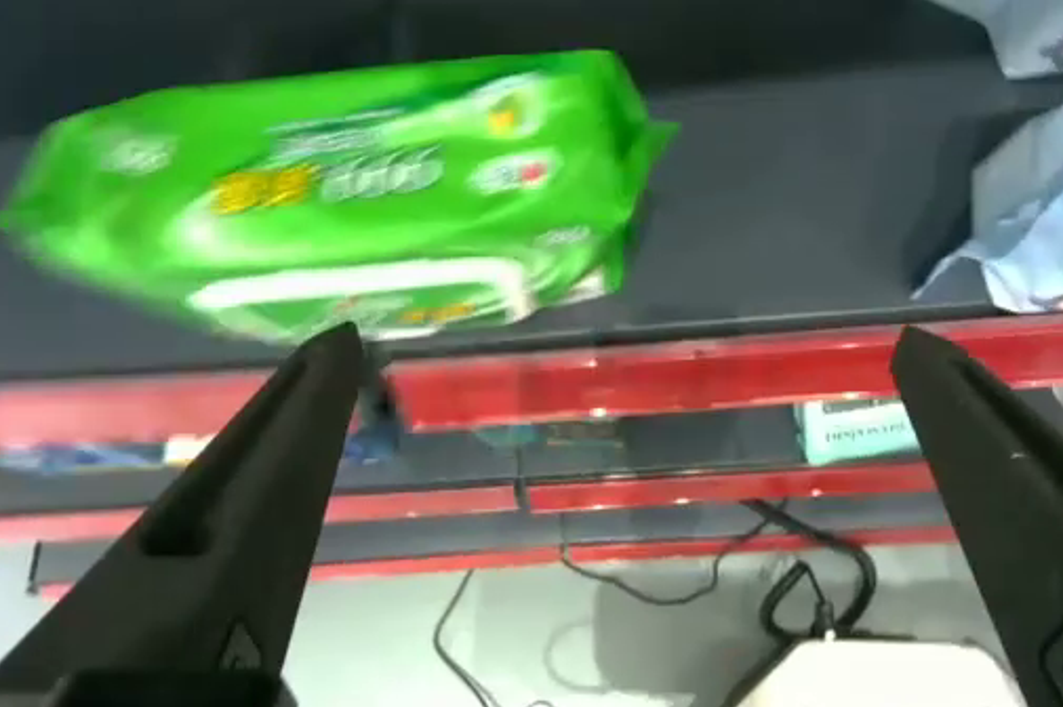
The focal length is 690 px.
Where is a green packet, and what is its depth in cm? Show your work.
Location: (400, 198)
Opposite edges: (21, 238), (646, 177)
Apparent span = √((646 − 21)² + (238 − 177)²) = 628 px
True span ≈ 21.4 cm
Depth = focal length × true span ÷ apparent span = 690 × 21.4 ÷ 628 = 23.5 cm
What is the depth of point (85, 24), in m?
0.387
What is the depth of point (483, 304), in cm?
27.1
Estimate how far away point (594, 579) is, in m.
1.225
